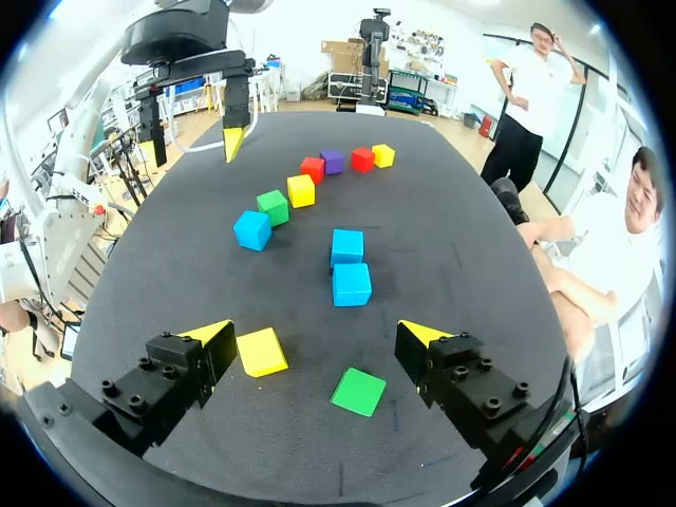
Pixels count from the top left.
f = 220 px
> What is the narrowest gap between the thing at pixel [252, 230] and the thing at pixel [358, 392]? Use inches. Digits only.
6.0
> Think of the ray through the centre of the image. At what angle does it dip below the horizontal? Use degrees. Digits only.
52
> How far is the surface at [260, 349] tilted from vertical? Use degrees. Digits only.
89
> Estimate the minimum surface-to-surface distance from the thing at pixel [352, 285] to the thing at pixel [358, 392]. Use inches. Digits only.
2.5
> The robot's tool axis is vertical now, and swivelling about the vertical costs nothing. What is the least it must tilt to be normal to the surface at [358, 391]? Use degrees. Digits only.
0
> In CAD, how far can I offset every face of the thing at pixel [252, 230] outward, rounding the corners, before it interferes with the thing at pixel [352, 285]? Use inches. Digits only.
3.4
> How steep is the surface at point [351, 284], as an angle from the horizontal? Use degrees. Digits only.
3
